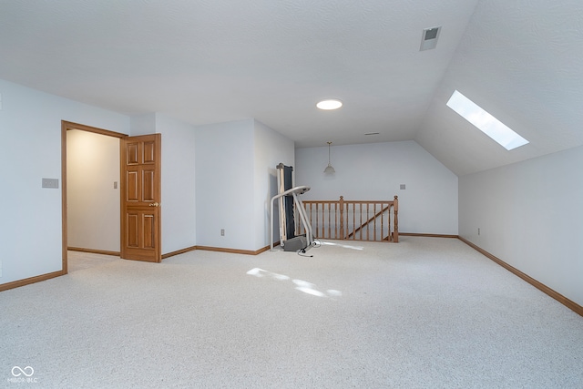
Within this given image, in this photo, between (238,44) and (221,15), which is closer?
(221,15)

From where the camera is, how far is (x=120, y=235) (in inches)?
183

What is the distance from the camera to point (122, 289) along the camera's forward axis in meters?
3.10

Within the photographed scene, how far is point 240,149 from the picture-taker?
486cm

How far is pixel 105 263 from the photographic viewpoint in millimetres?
4266

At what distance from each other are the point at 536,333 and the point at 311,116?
3839 millimetres

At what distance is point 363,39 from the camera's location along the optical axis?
2.33m

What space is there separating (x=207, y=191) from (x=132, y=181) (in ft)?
4.03

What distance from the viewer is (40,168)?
11.4 feet

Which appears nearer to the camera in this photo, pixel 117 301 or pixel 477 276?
pixel 117 301

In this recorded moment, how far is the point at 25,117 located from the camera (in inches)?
131

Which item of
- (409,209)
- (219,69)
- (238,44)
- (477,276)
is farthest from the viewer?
(409,209)

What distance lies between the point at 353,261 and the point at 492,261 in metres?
2.14

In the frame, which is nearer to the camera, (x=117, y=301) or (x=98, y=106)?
(x=117, y=301)

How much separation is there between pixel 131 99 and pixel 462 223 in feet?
22.5

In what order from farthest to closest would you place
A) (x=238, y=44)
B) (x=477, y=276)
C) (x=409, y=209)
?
(x=409, y=209), (x=477, y=276), (x=238, y=44)

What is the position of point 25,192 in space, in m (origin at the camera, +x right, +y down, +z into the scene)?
(-3.23, -0.02, 3.31)

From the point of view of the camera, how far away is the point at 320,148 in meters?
7.85

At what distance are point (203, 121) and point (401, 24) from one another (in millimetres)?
3721

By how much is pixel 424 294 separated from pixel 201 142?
4387 millimetres

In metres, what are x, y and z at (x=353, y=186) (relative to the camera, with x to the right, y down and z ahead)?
(1.72, -0.23, 7.49)

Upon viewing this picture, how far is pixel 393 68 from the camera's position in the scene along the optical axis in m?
2.88

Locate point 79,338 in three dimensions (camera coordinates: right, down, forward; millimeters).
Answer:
(-1581, 1074, 2033)
